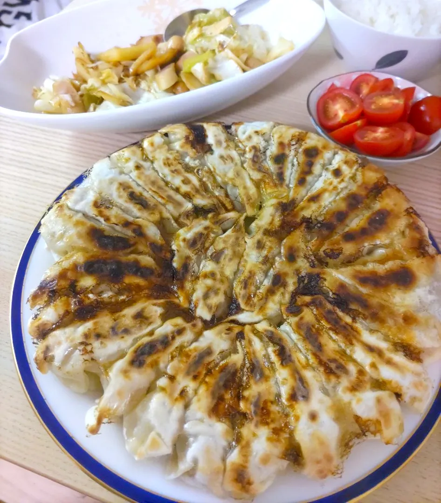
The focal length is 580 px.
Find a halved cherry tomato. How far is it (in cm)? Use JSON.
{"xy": [378, 139], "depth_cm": 39.5}
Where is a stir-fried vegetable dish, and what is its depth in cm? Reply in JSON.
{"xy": [159, 67], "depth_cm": 46.7}
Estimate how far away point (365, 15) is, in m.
0.443
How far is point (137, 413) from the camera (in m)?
0.303
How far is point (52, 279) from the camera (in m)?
0.324
